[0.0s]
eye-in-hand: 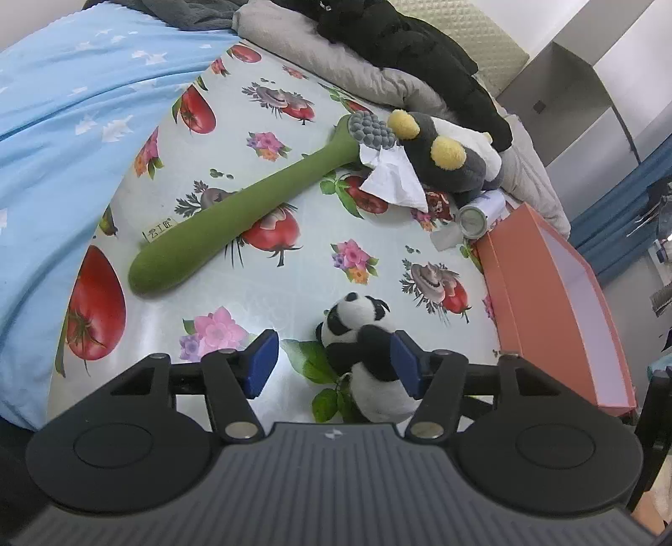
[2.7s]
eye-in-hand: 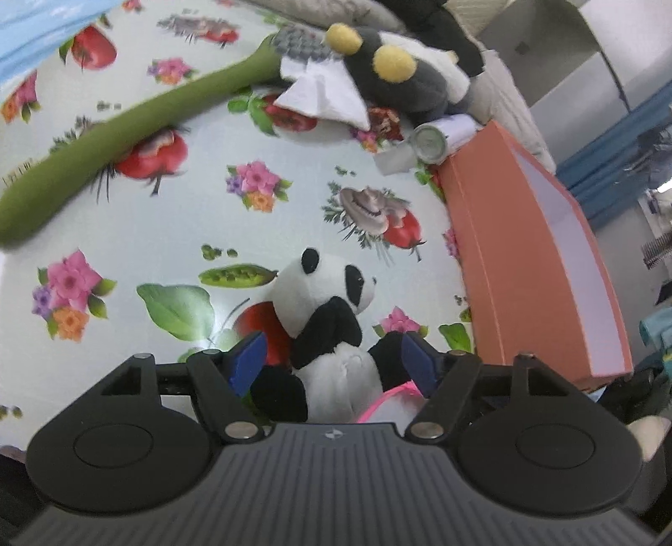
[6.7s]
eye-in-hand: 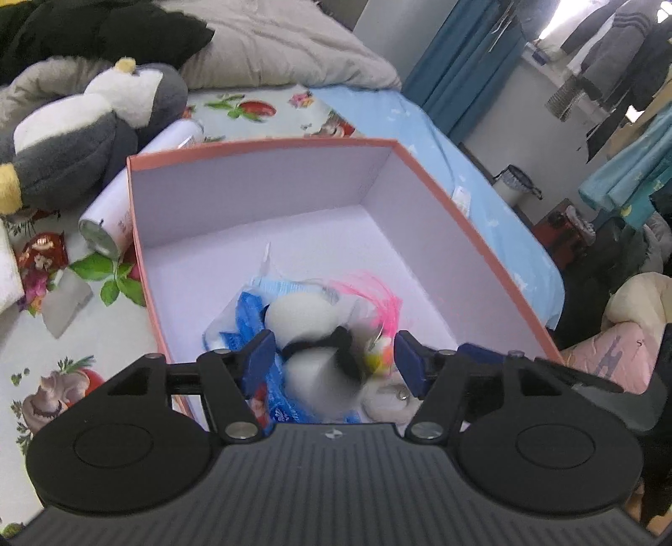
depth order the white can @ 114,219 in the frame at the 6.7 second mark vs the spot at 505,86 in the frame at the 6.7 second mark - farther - The spot at 505,86 in the frame at the 6.7 second mark
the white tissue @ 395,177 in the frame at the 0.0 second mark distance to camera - 393 millimetres
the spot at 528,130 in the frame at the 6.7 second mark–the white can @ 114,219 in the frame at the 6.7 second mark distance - 2280 millimetres
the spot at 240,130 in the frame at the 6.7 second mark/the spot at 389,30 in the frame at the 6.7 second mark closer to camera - The spot at 240,130 in the frame at the 6.7 second mark
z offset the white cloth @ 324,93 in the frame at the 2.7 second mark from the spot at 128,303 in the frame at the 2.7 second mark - 128 millimetres
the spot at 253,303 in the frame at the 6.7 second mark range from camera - 241 millimetres
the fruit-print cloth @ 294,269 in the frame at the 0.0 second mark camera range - 288 millimetres
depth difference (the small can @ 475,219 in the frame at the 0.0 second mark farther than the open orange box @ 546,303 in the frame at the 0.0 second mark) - 141 millimetres
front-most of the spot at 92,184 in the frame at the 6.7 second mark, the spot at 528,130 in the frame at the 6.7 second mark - The spot at 92,184 in the frame at the 6.7 second mark
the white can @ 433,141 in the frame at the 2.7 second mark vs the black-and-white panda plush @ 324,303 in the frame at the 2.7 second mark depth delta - 230 millimetres
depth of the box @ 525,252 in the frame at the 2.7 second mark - 279 millimetres
